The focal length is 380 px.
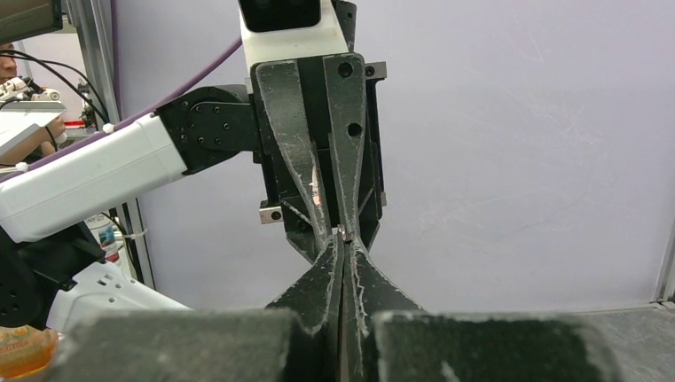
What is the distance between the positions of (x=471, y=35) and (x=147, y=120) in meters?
0.511

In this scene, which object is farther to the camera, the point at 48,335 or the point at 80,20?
the point at 48,335

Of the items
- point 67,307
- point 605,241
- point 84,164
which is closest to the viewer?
point 84,164

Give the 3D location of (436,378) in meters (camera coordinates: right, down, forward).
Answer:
(0.008, 0.015, 0.029)

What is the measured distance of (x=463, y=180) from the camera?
676 mm

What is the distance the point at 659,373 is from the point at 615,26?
0.540 meters

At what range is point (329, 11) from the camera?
216mm

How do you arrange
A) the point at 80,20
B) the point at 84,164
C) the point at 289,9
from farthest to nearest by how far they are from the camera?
the point at 80,20 → the point at 84,164 → the point at 289,9

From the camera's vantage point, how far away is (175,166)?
0.309m

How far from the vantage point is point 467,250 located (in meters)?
0.714

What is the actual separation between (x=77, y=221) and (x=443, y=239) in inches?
22.27

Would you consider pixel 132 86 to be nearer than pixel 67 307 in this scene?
No

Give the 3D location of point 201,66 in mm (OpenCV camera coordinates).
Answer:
(-208, -191, 598)

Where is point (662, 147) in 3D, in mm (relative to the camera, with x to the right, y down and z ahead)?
(588, -79, 673)

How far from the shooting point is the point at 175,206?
664 millimetres

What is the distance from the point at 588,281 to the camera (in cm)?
74.7

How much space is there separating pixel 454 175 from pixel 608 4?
36.0cm

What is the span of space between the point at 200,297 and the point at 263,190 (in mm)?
245

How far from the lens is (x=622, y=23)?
0.609 metres

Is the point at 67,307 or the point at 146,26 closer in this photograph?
the point at 67,307

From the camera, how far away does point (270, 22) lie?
0.687 ft

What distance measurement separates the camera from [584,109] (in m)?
0.648

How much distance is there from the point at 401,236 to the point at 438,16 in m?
0.373
